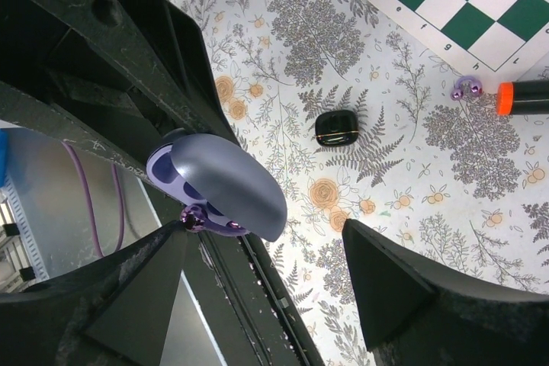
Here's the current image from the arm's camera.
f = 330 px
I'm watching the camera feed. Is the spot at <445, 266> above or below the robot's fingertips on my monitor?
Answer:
below
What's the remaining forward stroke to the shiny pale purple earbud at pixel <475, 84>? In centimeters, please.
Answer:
22.6 cm
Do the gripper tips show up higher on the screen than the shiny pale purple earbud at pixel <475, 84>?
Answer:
no
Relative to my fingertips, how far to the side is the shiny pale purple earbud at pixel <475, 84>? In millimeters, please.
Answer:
right: 224 mm
